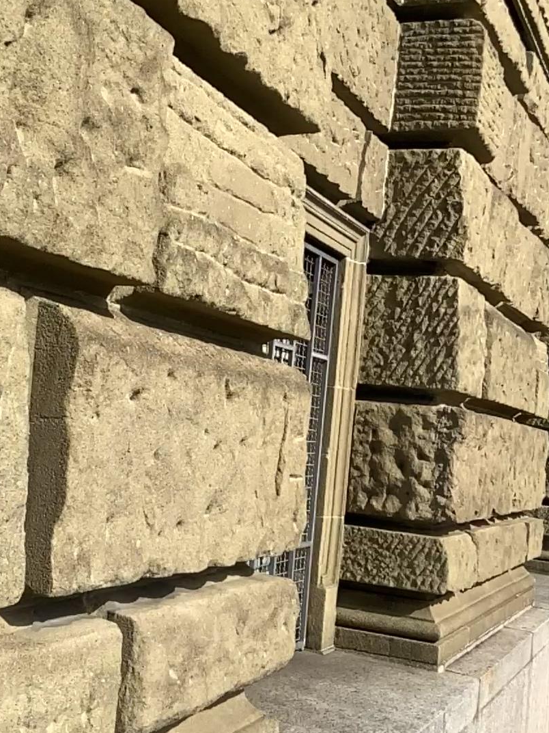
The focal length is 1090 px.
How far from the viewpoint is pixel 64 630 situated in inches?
66.3

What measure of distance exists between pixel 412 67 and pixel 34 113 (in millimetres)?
3045

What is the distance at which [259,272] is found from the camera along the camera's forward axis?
2331mm

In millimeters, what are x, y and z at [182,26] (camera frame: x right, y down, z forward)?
(-170, -629, 2010)

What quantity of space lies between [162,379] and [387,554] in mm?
2534

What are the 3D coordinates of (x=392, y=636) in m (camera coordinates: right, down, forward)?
(0.45, 1.03, 4.21)

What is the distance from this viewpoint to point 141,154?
1.85 metres

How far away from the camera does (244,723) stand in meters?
2.47

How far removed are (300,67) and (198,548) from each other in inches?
45.9

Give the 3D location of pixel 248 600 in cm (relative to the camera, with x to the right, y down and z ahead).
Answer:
(-6, 51, 239)

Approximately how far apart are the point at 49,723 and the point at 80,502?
33 centimetres

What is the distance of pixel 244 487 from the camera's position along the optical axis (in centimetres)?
227

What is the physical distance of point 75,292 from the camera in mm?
1799

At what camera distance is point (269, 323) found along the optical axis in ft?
7.90

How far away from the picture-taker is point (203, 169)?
6.85 ft

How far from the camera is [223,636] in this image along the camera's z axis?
2.27m
